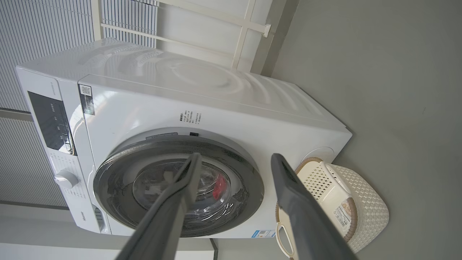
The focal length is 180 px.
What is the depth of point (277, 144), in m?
0.501
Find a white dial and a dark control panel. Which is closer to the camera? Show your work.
White dial: at (65, 179), depth: about 47.5 cm
Dark control panel: at (50, 122), depth: about 39.6 cm
Depths: 39.6 < 47.5
Answer: dark control panel
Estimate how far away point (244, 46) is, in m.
1.295
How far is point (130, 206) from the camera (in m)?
0.557
